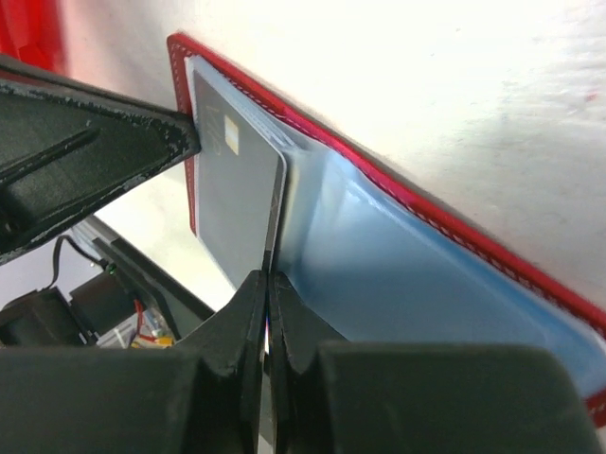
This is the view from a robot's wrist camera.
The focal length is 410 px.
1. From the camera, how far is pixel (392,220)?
Pixel (392,220) sits 4.1 inches from the camera.
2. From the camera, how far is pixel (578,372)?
Pixel (578,372) sits 3.4 inches from the camera.
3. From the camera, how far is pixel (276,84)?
Pixel (276,84) sits 4.5 inches from the camera.
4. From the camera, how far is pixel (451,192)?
Pixel (451,192) sits 3.6 inches from the camera.
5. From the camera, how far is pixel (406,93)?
Pixel (406,93) sits 3.4 inches from the camera.
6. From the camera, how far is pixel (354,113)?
Pixel (354,113) sits 3.9 inches from the camera.
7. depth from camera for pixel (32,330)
In camera coordinates, pixel (32,330) has a depth of 15.2 inches.
